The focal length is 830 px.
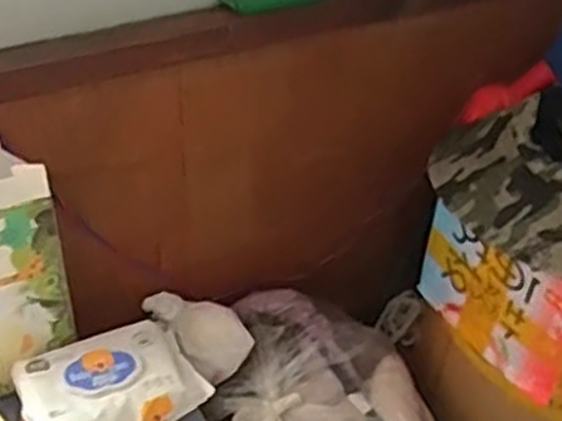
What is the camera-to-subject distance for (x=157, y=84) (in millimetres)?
976

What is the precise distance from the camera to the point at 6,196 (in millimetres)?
861

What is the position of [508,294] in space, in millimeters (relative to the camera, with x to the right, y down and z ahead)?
(252, 95, 967)

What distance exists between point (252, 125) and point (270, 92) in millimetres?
48

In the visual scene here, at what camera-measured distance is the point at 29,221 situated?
891 millimetres

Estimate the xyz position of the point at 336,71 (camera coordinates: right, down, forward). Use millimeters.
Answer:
(69, -179, 1089)

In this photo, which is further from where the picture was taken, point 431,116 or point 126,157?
point 431,116

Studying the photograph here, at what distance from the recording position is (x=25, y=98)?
90.7cm

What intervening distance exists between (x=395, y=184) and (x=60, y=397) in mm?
560

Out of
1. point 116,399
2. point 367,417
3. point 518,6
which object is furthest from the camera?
point 518,6

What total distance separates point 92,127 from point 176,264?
24.7 cm

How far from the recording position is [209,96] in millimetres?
1017

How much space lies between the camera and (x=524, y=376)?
3.290ft

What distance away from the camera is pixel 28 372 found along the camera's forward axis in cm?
94.6

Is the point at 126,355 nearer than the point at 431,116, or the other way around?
the point at 126,355

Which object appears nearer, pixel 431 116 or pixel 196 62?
pixel 196 62

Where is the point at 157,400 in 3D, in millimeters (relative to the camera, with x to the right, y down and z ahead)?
(-141, 217, 937)

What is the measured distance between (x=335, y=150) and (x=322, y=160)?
22 mm

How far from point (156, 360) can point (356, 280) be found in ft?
1.323

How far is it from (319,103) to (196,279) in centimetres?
29.2

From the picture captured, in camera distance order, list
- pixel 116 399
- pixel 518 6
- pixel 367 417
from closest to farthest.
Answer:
1. pixel 116 399
2. pixel 367 417
3. pixel 518 6

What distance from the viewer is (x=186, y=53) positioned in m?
0.970

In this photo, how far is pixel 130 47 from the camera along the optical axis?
929mm
